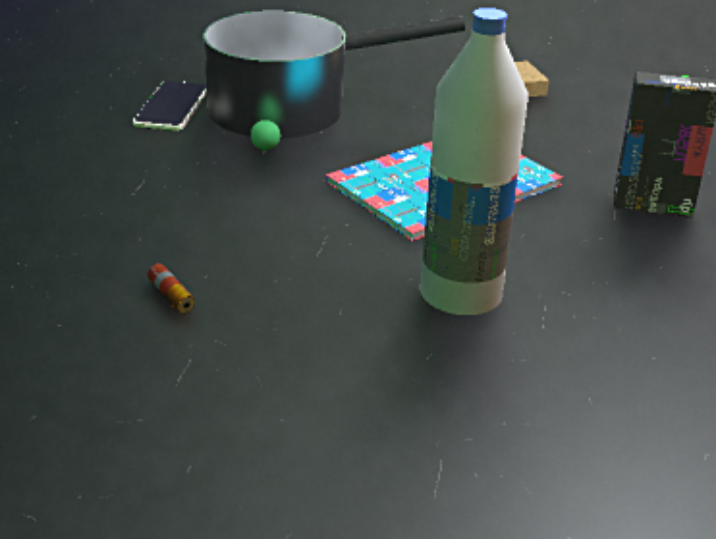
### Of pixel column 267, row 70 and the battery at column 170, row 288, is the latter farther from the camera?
No

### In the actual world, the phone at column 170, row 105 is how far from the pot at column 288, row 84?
20.5 centimeters

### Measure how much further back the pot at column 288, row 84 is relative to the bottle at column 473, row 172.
37.5 centimeters

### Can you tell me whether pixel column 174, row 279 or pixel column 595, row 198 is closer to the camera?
Pixel column 174, row 279

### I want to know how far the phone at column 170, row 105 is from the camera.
147.2 centimeters

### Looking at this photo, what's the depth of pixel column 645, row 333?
107.4 centimeters

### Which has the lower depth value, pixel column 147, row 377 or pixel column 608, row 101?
Pixel column 147, row 377

